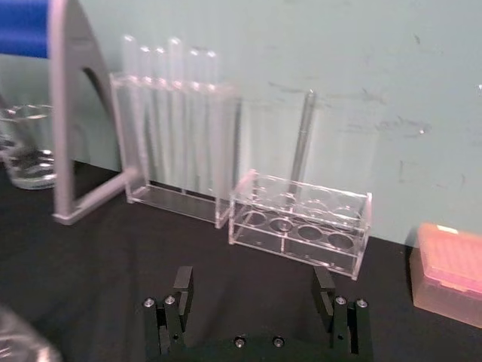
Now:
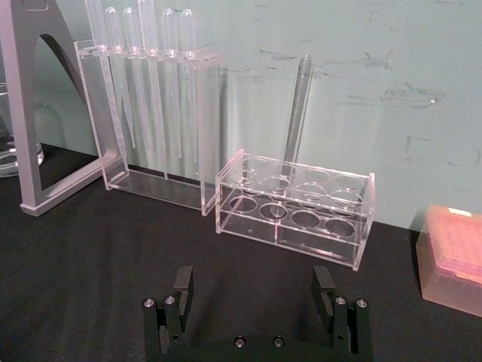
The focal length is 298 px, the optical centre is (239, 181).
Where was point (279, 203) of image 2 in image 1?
[286, 218]
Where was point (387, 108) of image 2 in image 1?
[382, 137]
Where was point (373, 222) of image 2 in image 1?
[370, 237]
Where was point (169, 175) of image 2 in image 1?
[186, 191]
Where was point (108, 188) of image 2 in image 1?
[130, 201]
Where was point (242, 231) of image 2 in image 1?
[253, 243]
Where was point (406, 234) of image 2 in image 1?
[401, 249]
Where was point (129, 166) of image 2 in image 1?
[150, 182]
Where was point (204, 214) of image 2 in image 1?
[218, 227]
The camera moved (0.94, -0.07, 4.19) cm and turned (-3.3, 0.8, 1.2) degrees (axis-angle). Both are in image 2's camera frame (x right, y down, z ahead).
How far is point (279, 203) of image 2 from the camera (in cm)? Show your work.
Match in image 1: (286, 218)
Lens distortion: small
Corrected for the turn = (286, 218) rotated by (3.3, -0.8, -1.2) degrees = (282, 200)
Shift in x = 282 − 279 = 3 px, too small to triangulate
Estimated depth ≈ 36.5 cm
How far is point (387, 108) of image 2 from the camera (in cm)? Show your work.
Match in image 1: (382, 137)
Lens distortion: small
Corrected for the turn = (382, 137) rotated by (3.3, -0.8, -1.2) degrees = (377, 117)
Shift in x = 377 − 387 = -10 px
Pixels from centre = 377 − 239 = 138 px
Depth = (focal length × move right − pixels from centre × move ahead) / shift = (298 × 0.94 − 138 × 4.19) / (-10) = (280.12 − 578.22) / (-10) = -298.1 / (-10) = 29.8 cm
